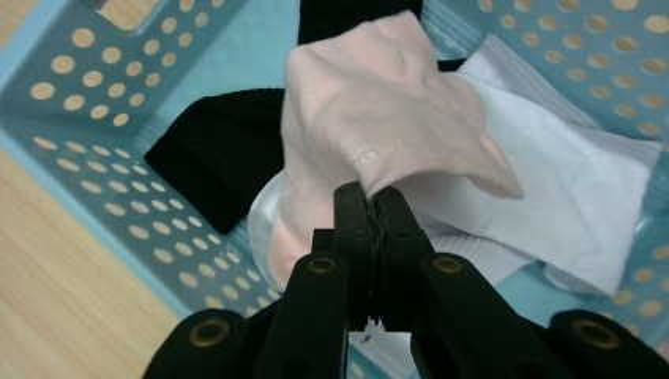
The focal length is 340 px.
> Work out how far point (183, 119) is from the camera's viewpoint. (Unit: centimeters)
20.6 cm
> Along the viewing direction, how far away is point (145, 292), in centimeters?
21.7 cm
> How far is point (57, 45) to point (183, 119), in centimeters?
6.9 cm
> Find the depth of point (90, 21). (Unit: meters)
0.150 m
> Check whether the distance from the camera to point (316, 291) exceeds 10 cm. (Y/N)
N
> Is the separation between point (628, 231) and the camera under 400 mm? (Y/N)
Y
